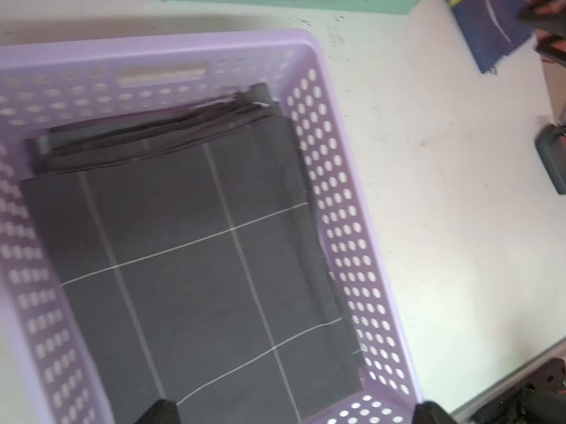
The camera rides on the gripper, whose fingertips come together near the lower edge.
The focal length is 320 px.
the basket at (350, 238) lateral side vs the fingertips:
Right
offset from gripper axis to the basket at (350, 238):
5.3 cm right, then 3.9 cm down
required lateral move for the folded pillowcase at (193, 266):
Left
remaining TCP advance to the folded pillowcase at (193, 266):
14.5 cm
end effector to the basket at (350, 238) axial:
19.7 cm
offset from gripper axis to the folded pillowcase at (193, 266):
7.6 cm left, then 3.6 cm down
